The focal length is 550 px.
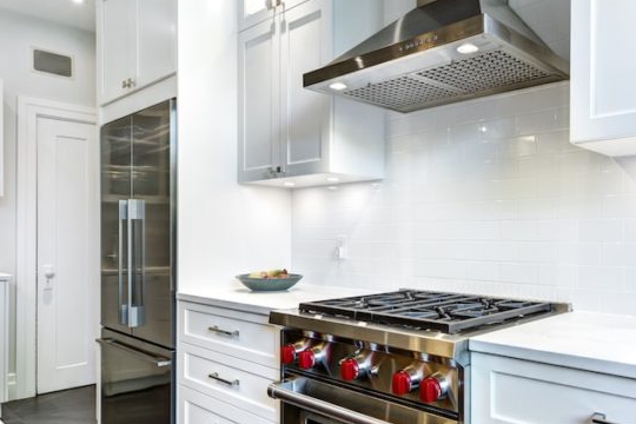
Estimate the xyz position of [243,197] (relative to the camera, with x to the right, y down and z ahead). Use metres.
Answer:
(-0.37, -0.07, 3.00)

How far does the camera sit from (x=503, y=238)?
6.96ft

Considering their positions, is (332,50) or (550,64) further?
(332,50)

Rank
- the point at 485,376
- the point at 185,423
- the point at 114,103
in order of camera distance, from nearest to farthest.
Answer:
the point at 485,376, the point at 185,423, the point at 114,103

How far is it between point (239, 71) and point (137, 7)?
71cm

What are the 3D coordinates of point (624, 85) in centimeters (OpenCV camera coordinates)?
(87, -36, 146)

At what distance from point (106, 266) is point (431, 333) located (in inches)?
95.3

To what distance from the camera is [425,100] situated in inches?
92.5

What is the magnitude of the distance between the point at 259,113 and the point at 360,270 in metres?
0.93

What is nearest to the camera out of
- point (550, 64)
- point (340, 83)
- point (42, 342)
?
point (550, 64)

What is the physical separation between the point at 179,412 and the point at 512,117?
2.07 metres

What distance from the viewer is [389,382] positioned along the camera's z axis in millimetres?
1616

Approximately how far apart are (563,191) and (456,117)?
60cm

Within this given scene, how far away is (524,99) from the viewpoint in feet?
6.81

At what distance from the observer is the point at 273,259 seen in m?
3.09

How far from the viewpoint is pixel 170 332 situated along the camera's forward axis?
2788mm

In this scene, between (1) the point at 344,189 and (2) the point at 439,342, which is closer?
(2) the point at 439,342

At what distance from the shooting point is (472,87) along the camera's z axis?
6.93 feet

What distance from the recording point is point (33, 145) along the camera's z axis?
4.61 metres

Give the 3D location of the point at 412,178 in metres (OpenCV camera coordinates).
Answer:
(0.45, -0.15, 2.50)

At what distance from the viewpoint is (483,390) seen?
1.43 m

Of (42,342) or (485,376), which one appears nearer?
(485,376)

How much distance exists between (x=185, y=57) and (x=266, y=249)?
3.42 ft
